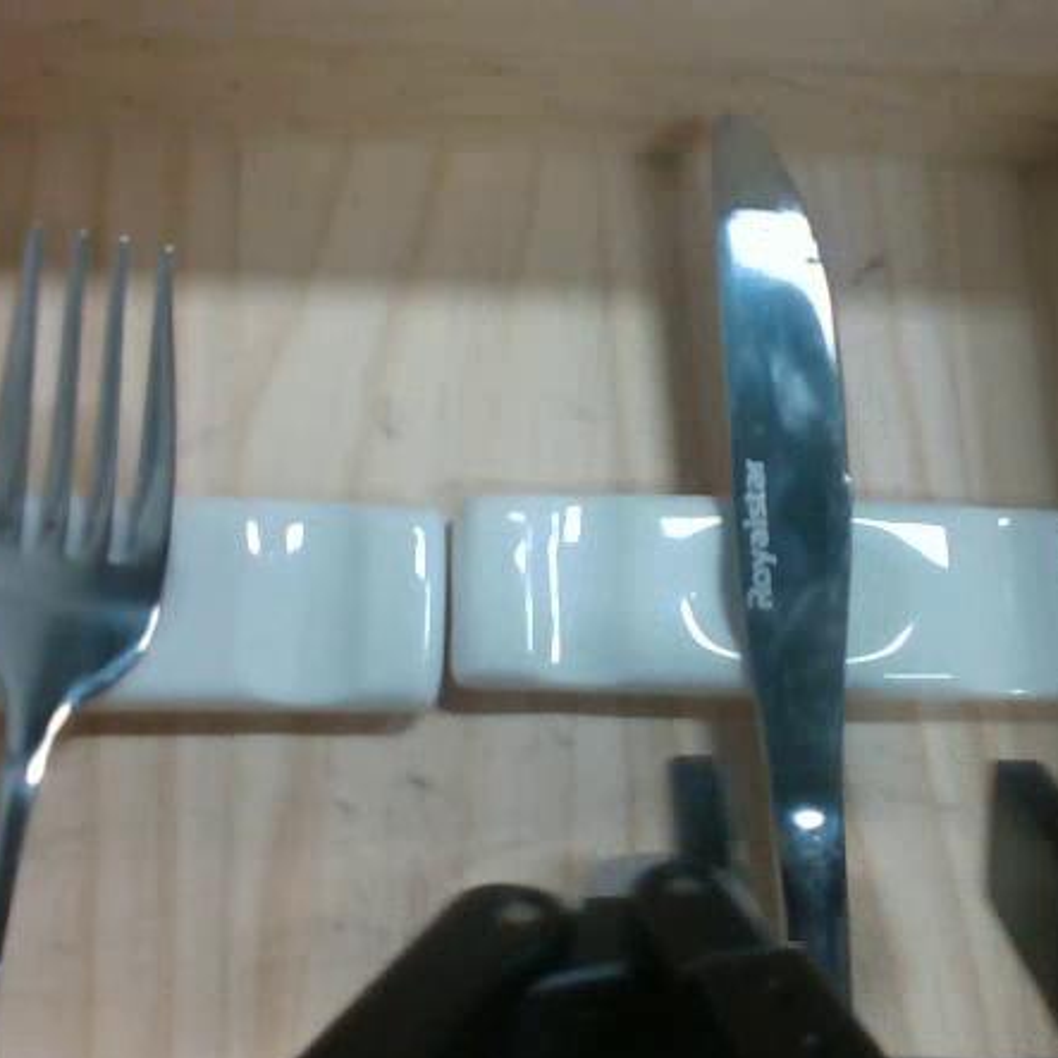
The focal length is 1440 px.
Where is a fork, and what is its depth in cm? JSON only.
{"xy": [65, 514], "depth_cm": 22.3}
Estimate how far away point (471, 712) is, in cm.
24.0
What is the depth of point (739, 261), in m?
0.255
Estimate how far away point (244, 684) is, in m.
0.224
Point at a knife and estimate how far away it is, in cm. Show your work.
Pixel: (772, 431)
Opposite edges: (733, 561), (852, 555)
Size in the image = √((852 - 733)² + (561 - 555)²) = 119 px
True size ≈ 2.1 cm
Depth = focal length × true size / size in the image = 1440 × 2.1 / 119 = 25.4 cm
